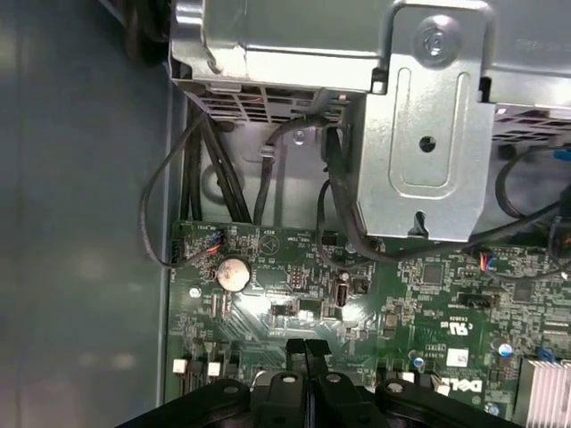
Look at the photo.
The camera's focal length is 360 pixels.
Question: Which one is farther, camera-wise: the surface at (244, 315) or the surface at (368, 146)?
A. the surface at (244, 315)
B. the surface at (368, 146)
Answer: A

Question: What is the distance between the camera and the surface at (265, 182)?
A. 4.3 in
B. 2.1 in
C. 1.0 in
D. 9.0 in
Answer: D

Question: between the surface at (279, 355) and the surface at (229, 47) which is further from camera
A. the surface at (229, 47)
B. the surface at (279, 355)
Answer: B

Question: What's the z-distance of the surface at (95, 341) from the camera?
A. 3.7 in
B. 5.6 in
Answer: B

